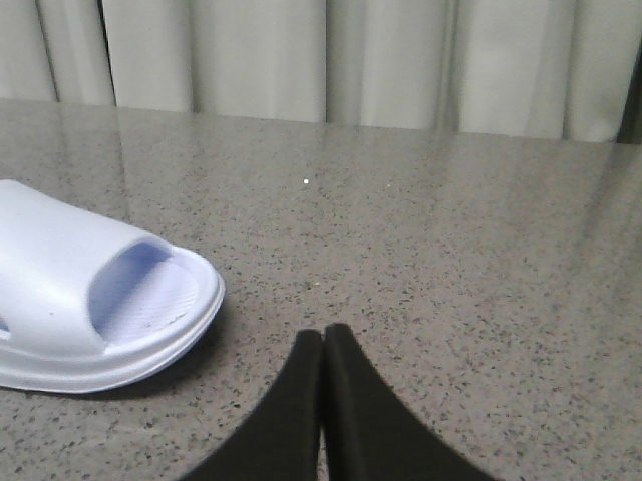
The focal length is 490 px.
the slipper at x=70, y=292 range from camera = 200 mm
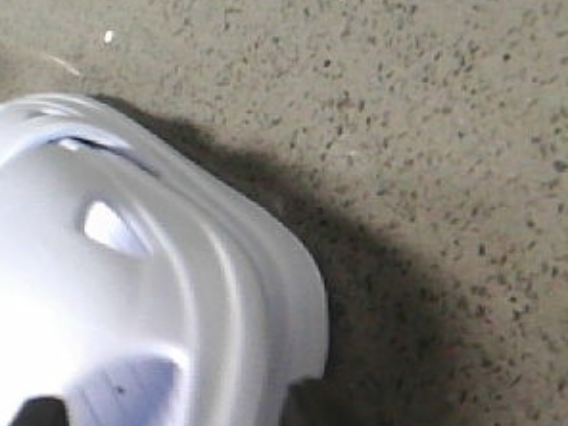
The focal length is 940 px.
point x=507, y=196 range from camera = 226 mm
